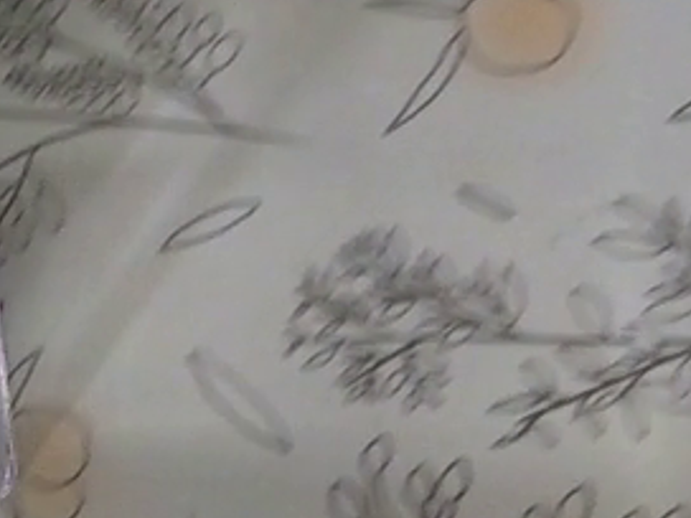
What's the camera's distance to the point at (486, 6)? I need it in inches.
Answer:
Looks like 3.9 inches.
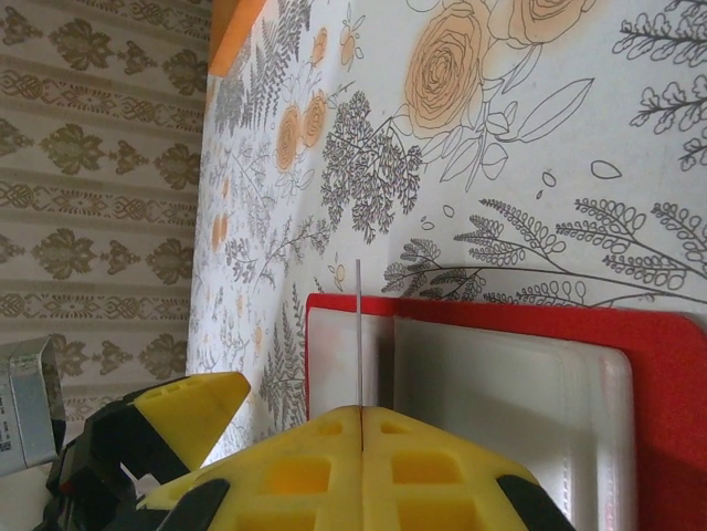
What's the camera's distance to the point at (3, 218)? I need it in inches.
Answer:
Looks like 21.2 inches.
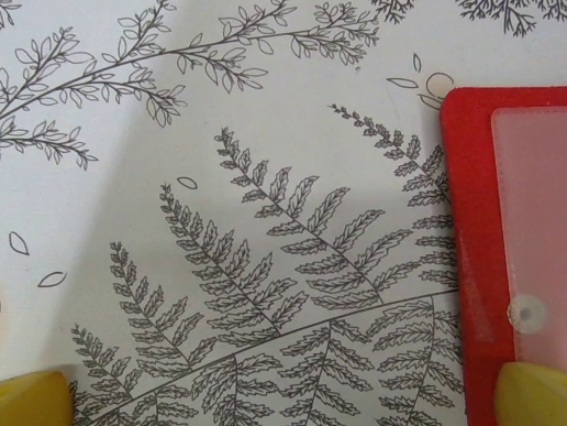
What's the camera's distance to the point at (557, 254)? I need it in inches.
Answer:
Looks like 3.8 inches.
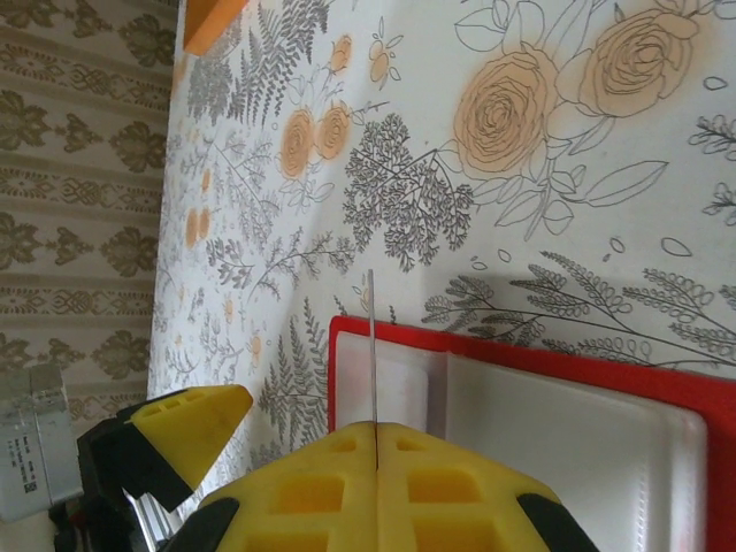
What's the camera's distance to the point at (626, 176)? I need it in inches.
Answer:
Looks like 4.4 inches.
